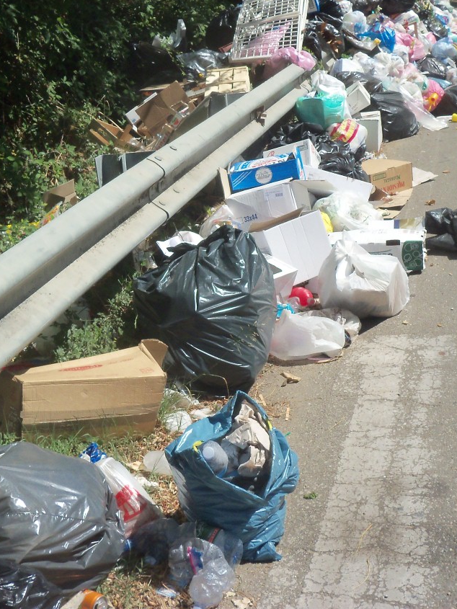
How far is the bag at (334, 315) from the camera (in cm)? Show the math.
Edge pixels: (308, 310), (357, 334)
Actual span: about 23.7 cm
Apparent span = sqrt((357 - 308)^2 + (334 - 310)^2) = 55 px
Focal length: about 910 px
Distance from the camera = focal length * actual span / apparent span = 910 * 23.7 / 55 = 392.1 cm
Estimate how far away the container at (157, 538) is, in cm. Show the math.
Edge pixels: (167, 517), (145, 562)
Actual span: about 13.5 cm
Apparent span = sqrt((167 - 145)^2 + (562 - 517)^2) = 50 px
Distance from the camera = focal length * actual span / apparent span = 910 * 13.5 / 50 = 245.7 cm
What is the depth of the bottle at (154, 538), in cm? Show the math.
Edge pixels: (167, 518), (146, 563)
Actual span: about 13.6 cm
Apparent span = sqrt((167 - 146)^2 + (563 - 518)^2) = 50 px
Distance from the camera = focal length * actual span / apparent span = 910 * 13.6 / 50 = 247.5 cm
